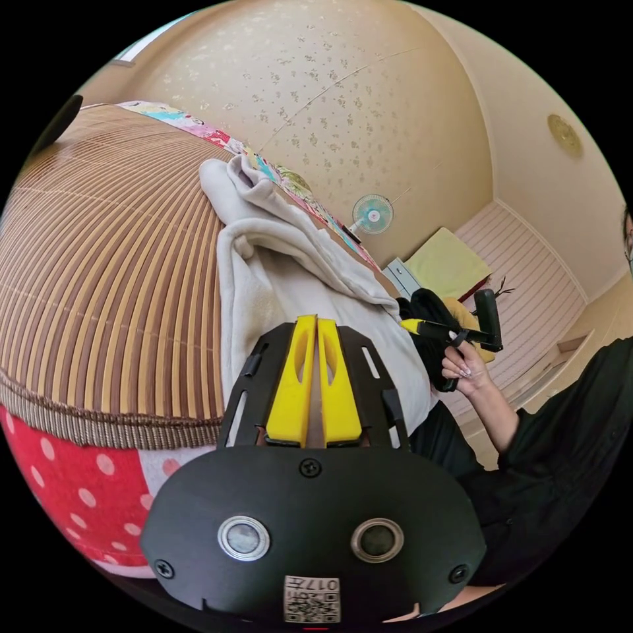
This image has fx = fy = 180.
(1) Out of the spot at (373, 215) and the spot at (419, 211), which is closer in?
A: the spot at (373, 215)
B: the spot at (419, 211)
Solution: A: the spot at (373, 215)
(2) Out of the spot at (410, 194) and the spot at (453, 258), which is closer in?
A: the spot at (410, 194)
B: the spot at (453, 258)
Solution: A: the spot at (410, 194)
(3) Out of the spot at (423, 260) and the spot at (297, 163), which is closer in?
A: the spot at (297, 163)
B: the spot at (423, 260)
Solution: A: the spot at (297, 163)
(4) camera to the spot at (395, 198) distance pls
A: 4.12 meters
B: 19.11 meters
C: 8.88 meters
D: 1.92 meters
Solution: D: 1.92 meters
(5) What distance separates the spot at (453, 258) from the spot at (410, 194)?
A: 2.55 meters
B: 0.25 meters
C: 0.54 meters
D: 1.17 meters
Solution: D: 1.17 meters
